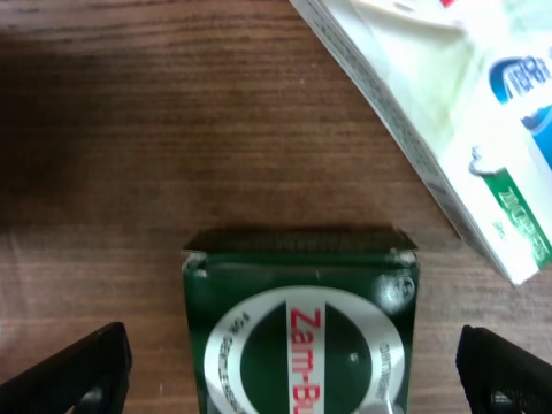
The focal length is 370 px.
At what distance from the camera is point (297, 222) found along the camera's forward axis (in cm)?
11.7

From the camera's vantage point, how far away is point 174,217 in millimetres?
119

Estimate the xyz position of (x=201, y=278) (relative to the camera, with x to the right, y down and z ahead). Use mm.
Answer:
(-18, 18, 94)

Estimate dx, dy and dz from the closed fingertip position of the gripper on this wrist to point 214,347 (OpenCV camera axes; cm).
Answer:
(-2.3, 0.3, 0.5)

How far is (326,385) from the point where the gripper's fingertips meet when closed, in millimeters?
17

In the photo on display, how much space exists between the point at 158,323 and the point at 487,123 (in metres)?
0.115

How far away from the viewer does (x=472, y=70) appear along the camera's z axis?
76 mm

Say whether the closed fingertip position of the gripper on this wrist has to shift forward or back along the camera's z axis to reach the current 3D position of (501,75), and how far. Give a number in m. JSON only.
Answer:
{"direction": "back", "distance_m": 0.019}

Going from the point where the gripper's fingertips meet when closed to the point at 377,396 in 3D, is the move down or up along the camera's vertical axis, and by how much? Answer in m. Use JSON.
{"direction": "down", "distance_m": 0.018}

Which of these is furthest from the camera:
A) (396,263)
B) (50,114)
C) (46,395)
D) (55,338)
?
(55,338)

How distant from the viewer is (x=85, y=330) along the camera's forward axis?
0.429 ft

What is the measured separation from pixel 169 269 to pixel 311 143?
61 mm

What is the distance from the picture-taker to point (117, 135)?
0.368ft

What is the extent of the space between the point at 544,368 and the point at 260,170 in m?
0.083

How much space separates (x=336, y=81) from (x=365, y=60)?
2.5 cm

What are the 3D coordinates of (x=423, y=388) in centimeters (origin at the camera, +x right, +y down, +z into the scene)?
(5.4, 6.6, 13.2)

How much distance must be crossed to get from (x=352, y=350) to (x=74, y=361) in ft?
0.209

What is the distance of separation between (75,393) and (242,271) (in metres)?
0.041

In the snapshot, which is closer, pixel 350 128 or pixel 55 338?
pixel 350 128

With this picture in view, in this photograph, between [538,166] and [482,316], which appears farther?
[482,316]

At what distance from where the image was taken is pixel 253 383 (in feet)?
0.335

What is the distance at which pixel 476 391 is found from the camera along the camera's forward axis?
3.30 inches

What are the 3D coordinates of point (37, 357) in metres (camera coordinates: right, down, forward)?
(-0.082, 0.052, 0.134)

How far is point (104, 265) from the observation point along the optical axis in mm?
124

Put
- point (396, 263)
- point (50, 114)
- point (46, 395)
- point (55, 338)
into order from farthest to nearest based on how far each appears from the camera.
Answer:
point (55, 338), point (50, 114), point (396, 263), point (46, 395)

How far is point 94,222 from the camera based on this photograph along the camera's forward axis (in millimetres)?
120

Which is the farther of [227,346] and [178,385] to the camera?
[178,385]
